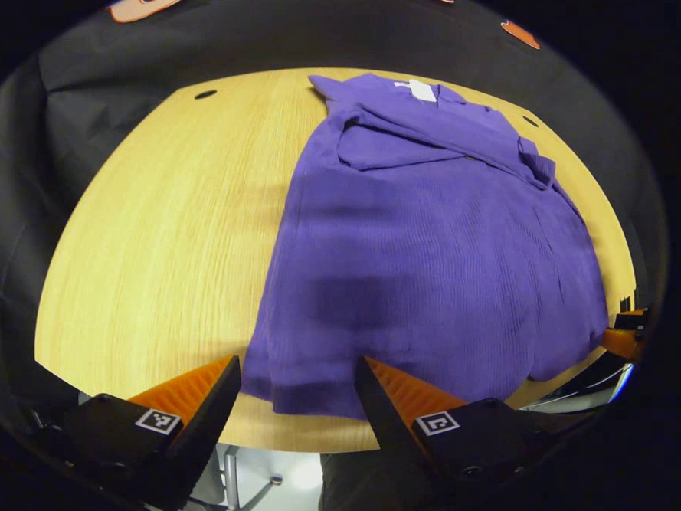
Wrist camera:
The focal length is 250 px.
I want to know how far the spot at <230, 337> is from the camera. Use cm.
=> 16.1 centimeters
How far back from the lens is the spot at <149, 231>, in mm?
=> 199 millimeters
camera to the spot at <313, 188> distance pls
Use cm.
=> 21.9 centimeters
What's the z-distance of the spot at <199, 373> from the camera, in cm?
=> 10.3 centimeters
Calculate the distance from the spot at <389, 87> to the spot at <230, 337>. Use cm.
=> 56.3 centimeters
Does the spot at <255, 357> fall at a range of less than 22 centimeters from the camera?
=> yes
